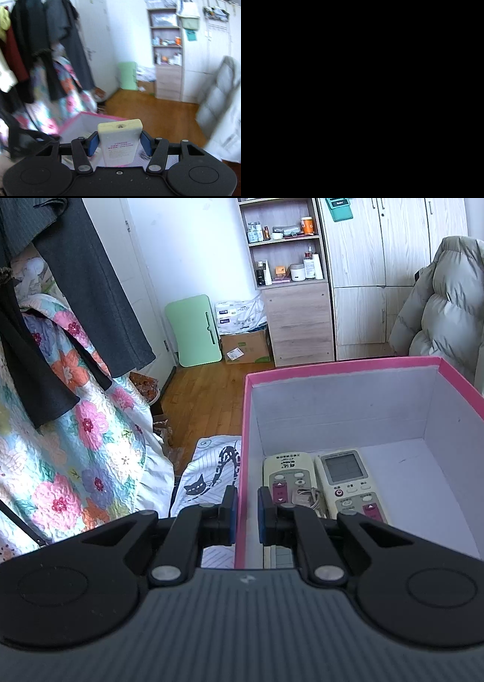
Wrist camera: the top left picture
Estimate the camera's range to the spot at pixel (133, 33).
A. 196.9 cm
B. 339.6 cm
A.

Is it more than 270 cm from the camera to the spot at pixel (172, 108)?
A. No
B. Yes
A.

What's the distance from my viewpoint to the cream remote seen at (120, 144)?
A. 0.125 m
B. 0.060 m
A.

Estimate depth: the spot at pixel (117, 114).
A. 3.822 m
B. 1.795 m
B.

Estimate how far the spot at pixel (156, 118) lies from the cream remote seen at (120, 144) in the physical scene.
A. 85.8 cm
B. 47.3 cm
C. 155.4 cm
C.

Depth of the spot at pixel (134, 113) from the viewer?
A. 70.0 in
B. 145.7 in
A.

